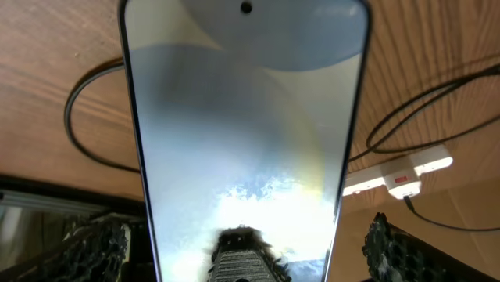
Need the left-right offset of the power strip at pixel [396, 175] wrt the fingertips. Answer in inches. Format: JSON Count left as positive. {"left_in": -9}
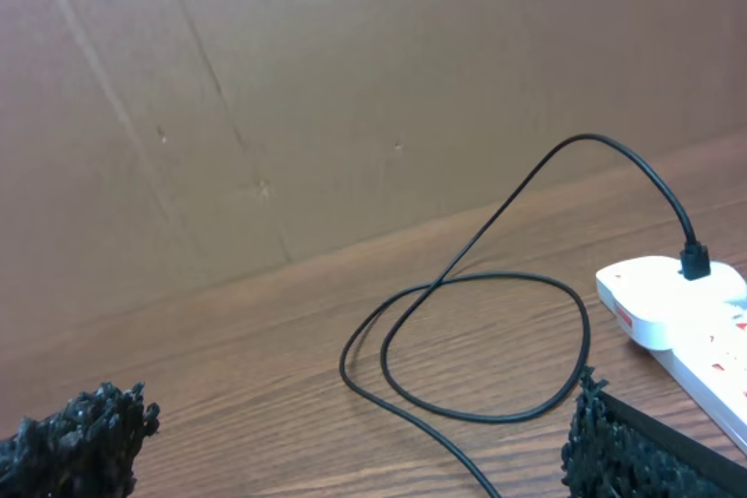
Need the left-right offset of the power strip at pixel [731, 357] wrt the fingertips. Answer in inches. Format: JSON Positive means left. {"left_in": -8}
